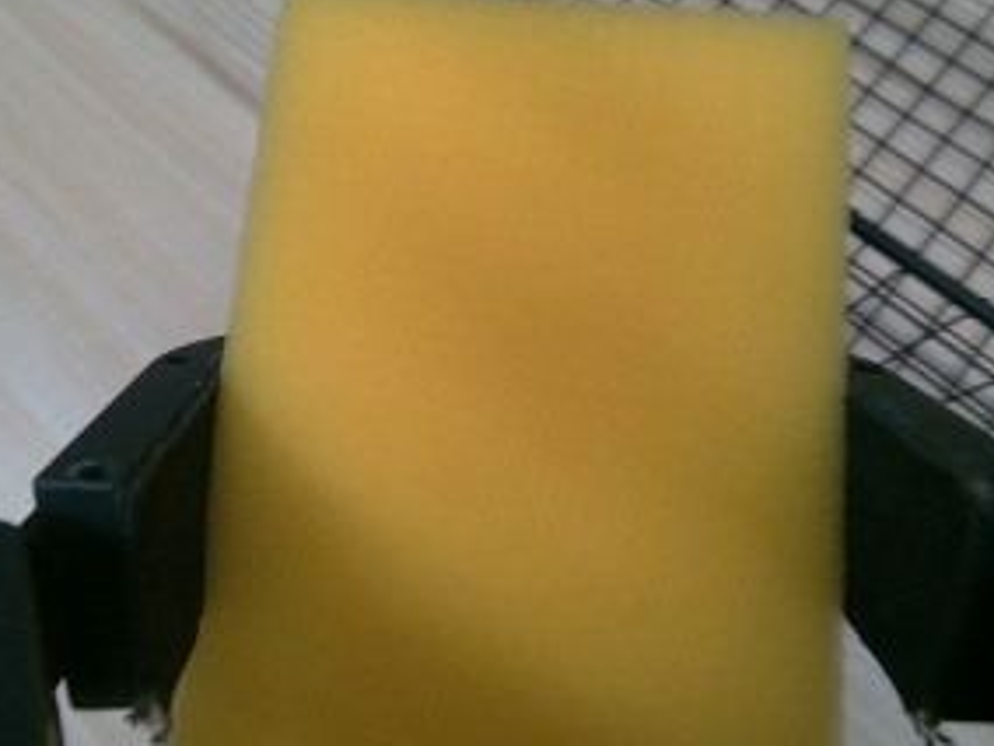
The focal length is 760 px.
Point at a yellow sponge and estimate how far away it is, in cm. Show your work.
Location: (533, 380)
Endpoints: (227, 365), (842, 379)
Size in pixels = √((842 - 227)² + (379 - 365)²) = 615 px
Physical size ≈ 6.7 cm
Depth = focal length · physical size / size in pixels = 760 · 6.7 / 615 = 8.3 cm
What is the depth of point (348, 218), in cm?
8.4
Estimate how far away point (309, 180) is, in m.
0.09
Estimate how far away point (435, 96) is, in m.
0.09
